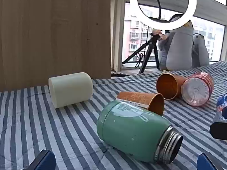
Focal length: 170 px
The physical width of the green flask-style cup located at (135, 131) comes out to 7.1 centimeters.
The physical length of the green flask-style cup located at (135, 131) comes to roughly 13.1 centimeters.
